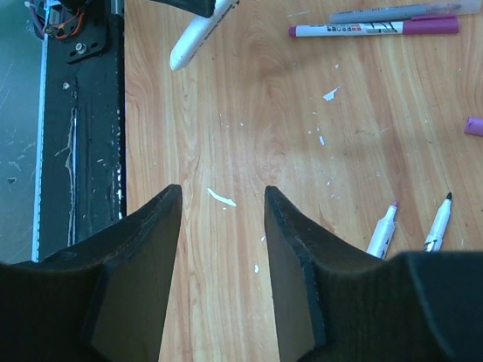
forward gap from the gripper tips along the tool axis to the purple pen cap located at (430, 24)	7.0 inches
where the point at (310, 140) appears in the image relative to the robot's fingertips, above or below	above
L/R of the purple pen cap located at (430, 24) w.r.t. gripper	right
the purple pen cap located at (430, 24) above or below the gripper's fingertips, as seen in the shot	above
